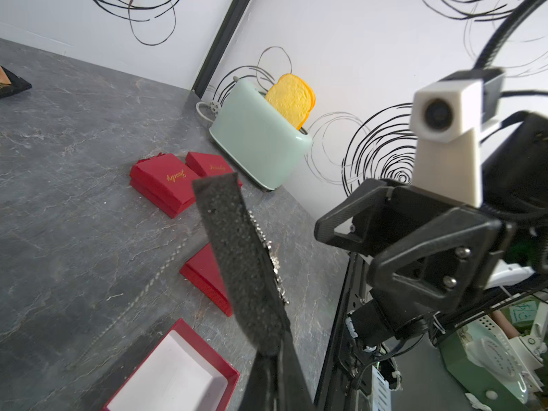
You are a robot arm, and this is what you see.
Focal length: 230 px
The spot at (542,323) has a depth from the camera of 94.9 cm.
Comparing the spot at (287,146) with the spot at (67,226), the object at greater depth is the spot at (287,146).
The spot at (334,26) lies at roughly 60.5 cm from the camera.
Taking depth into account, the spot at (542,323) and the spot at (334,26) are 135.7 cm apart.
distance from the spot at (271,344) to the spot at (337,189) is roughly 65.5 cm
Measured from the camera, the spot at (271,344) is 7.6 cm away.
